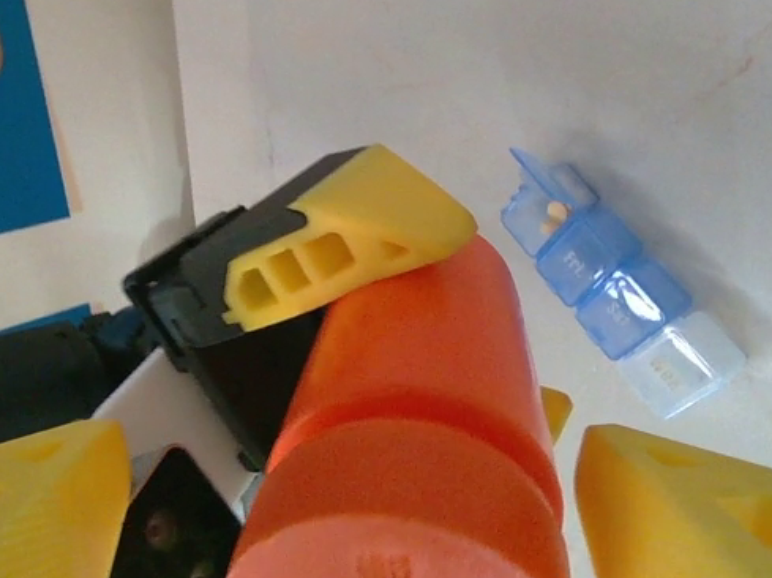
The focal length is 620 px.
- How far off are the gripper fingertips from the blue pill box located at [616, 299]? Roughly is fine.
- 203 mm
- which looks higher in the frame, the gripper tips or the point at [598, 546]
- the gripper tips
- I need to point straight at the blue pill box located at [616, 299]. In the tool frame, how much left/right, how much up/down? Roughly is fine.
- 113 mm right and 72 mm down
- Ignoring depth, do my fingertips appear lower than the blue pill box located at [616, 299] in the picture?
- yes
